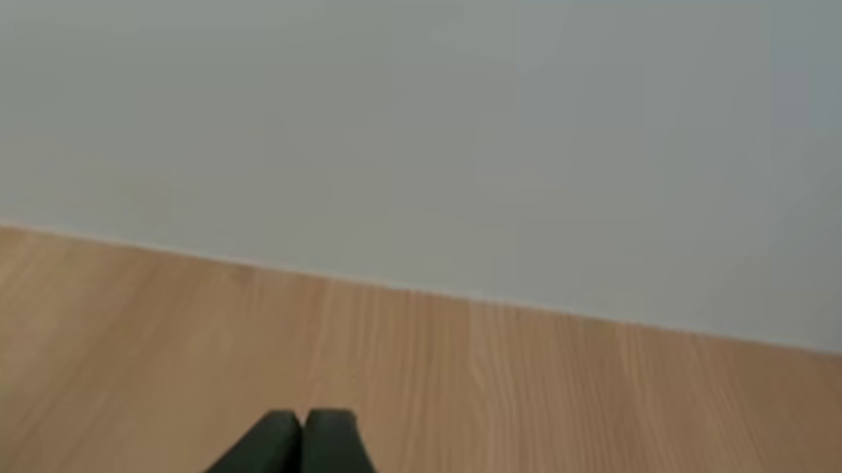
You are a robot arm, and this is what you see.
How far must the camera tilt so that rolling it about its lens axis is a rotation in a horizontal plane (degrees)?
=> roughly 61 deg
